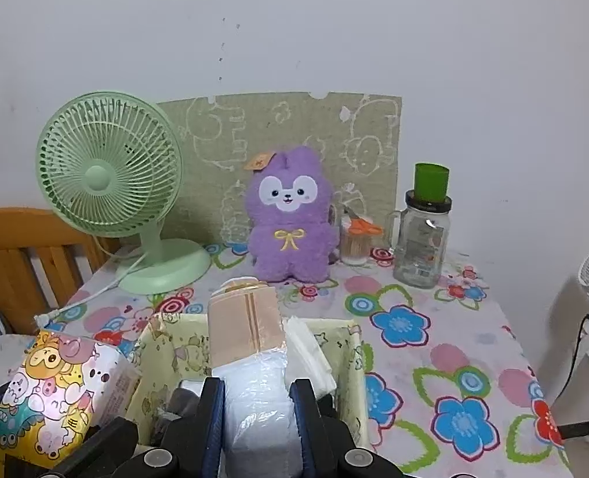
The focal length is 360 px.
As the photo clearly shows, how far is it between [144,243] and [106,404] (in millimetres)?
501

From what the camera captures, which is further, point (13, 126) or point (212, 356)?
point (13, 126)

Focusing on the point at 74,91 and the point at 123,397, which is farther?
the point at 74,91

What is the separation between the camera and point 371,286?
54.8 centimetres

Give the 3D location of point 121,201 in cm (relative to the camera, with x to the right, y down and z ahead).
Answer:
(-22.5, -5.6, 43.2)

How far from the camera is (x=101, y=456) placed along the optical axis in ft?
0.288

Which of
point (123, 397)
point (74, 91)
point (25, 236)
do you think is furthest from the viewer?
point (25, 236)

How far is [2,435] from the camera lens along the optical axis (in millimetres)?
84

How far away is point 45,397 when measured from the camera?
99mm

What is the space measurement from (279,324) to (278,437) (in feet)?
0.133

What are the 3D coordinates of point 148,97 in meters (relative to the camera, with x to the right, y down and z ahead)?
(-0.258, -0.271, 0.584)

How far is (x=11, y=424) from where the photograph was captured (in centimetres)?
8.8

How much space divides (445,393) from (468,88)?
1.629 ft

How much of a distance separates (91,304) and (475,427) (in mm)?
572

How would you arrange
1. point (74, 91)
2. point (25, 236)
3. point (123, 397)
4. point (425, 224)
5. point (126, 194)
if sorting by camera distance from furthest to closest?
point (25, 236)
point (74, 91)
point (425, 224)
point (126, 194)
point (123, 397)

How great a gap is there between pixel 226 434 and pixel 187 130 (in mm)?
601

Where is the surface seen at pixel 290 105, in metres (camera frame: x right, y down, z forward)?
(-0.003, -0.231, 0.584)

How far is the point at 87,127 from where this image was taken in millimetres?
389

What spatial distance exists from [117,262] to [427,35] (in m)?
0.710

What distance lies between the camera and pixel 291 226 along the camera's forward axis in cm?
54.0

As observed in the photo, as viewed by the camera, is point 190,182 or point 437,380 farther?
point 190,182

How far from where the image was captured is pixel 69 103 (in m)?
0.373

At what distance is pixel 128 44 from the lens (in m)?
0.539
